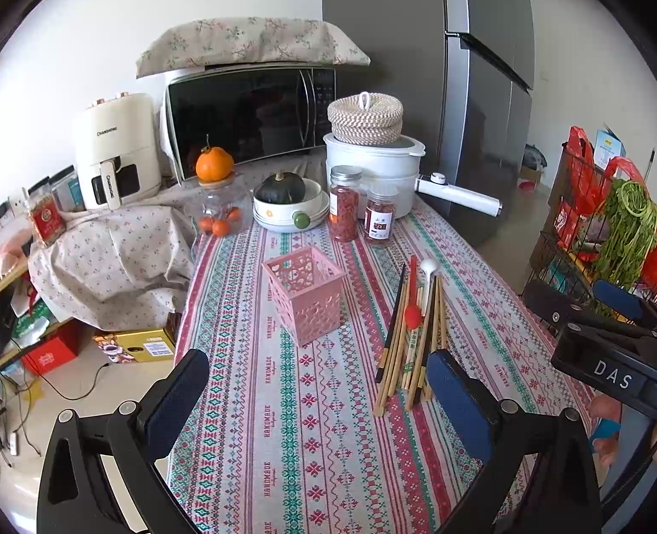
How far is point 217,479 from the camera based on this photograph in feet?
0.613

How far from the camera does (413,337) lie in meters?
0.343

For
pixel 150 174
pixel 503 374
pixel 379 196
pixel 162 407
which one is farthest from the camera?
pixel 150 174

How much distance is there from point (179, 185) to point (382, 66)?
700mm

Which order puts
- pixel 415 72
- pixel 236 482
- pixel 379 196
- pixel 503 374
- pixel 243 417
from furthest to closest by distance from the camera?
pixel 415 72, pixel 379 196, pixel 503 374, pixel 243 417, pixel 236 482

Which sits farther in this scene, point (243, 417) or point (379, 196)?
point (379, 196)

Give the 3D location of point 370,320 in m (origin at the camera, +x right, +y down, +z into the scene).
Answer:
(0.063, 0.079, 0.378)

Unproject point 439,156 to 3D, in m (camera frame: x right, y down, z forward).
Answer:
(0.321, -0.320, 0.655)

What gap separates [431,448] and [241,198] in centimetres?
59.8

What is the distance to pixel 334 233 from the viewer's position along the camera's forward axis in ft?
1.752

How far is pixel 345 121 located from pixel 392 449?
531mm

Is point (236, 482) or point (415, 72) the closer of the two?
point (236, 482)

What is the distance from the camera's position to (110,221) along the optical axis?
0.462 meters

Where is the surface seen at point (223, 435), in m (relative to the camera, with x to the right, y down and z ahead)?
(-0.118, 0.190, 0.233)

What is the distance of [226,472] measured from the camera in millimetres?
197

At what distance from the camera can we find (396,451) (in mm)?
223

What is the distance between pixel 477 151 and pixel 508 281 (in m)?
0.590

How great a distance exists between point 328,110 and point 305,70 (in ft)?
0.690

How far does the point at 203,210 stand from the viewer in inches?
19.96

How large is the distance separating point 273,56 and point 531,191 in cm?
266.3

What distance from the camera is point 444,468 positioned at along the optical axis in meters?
0.199

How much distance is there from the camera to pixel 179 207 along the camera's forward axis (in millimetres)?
573

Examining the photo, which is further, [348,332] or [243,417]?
[348,332]
